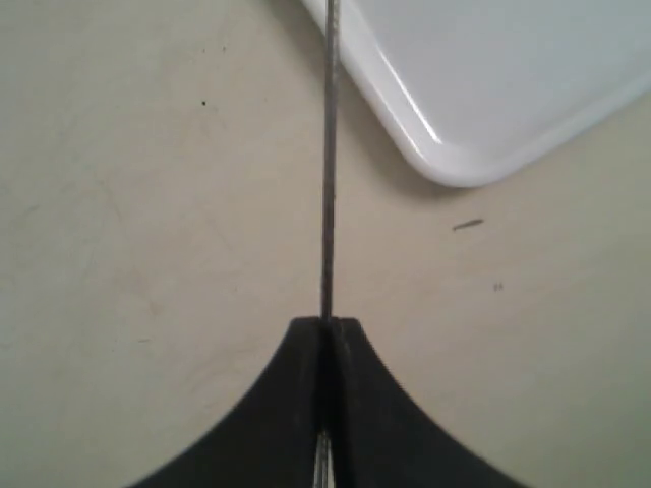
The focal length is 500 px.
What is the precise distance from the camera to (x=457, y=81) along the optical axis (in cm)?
22.0

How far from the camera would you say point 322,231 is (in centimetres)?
23.3

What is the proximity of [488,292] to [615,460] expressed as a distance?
0.097 m

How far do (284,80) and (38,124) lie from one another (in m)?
0.119

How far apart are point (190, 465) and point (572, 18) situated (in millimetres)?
226

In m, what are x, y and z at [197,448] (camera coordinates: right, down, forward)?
(-0.016, 0.030, 0.066)

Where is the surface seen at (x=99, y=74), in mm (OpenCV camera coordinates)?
(-104, -68, 234)

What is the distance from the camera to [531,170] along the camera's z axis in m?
0.222

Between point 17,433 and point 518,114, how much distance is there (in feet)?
0.946

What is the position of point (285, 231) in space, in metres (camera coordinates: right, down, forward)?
(-0.018, 0.005, 0.234)

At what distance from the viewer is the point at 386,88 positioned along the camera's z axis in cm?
21.7

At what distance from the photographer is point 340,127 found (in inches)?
8.93

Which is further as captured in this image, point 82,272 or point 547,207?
point 82,272

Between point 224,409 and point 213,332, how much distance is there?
0.038m

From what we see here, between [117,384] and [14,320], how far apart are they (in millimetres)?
60

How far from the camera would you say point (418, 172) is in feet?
0.743

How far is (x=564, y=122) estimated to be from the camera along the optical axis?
0.219m

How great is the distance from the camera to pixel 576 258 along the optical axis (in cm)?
22.5

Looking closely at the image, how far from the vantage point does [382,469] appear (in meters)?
0.062

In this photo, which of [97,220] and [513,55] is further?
[97,220]

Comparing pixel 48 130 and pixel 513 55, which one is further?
pixel 48 130
